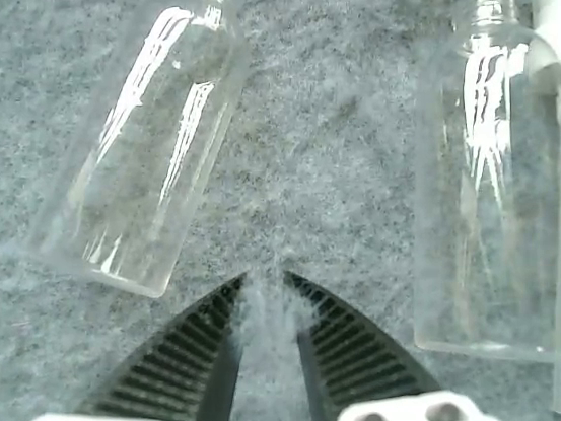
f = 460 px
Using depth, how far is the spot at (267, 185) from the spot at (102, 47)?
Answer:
8.7 cm
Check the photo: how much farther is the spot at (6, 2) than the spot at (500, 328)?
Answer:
4.7 cm
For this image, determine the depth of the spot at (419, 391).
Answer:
8.4 cm
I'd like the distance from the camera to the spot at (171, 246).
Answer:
15.7 cm
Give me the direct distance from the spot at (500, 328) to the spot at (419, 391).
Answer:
7.2 cm
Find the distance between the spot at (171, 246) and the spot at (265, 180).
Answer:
3.9 cm
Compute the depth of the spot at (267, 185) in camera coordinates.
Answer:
16.0 cm
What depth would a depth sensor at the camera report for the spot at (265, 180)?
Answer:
16.1 cm
